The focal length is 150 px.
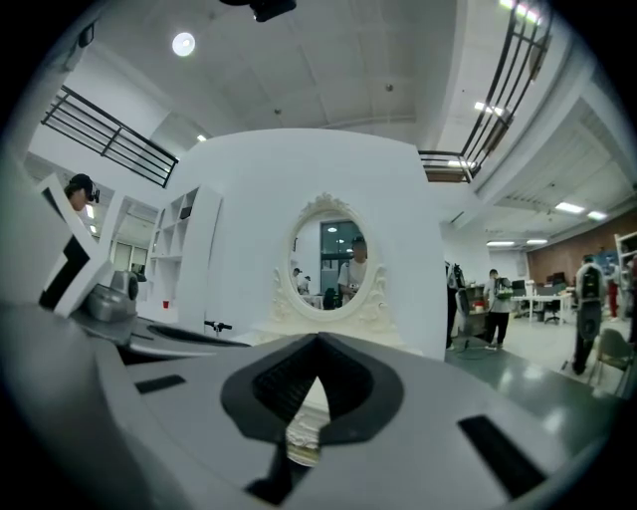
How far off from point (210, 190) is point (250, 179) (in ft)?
1.241

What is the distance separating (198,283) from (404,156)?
1741 millimetres

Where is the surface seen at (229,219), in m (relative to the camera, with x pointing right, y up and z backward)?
(-0.720, 0.296, -1.072)

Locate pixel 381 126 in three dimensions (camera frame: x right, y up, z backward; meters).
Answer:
(1.704, 3.609, -3.185)

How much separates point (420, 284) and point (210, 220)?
1.546 meters

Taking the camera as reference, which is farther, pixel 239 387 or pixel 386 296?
pixel 386 296

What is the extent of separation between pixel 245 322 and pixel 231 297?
0.675 feet

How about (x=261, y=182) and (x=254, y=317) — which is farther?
(x=261, y=182)

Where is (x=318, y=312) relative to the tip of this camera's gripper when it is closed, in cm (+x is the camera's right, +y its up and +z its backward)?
(0.2, -23.1, -63.5)

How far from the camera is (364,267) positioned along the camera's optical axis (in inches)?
29.92

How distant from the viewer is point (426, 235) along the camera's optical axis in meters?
0.699

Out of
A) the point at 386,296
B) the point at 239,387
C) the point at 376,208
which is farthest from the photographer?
the point at 376,208

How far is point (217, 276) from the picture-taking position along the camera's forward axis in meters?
1.011

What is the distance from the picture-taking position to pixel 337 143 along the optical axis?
3.070 ft

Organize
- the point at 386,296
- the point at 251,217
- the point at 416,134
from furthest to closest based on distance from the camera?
the point at 416,134 → the point at 251,217 → the point at 386,296

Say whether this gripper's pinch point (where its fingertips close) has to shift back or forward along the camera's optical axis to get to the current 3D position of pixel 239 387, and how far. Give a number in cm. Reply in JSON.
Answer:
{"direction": "back", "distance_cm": 6.4}

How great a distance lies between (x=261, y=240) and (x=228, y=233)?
0.348 m

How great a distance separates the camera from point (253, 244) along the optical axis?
95.6 cm

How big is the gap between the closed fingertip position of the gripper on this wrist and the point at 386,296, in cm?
67.9

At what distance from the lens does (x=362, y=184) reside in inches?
32.49

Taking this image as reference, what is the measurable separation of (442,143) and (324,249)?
4.886 m

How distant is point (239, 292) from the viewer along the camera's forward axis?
0.923 metres

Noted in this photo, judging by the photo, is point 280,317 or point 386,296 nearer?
point 386,296

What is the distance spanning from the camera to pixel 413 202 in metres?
0.745

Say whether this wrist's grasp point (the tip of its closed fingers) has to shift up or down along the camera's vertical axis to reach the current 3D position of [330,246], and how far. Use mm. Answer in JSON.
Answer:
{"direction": "up", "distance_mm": 111}

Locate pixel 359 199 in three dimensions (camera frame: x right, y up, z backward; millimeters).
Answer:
(228, 326, -811)

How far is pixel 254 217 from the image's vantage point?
0.996 meters
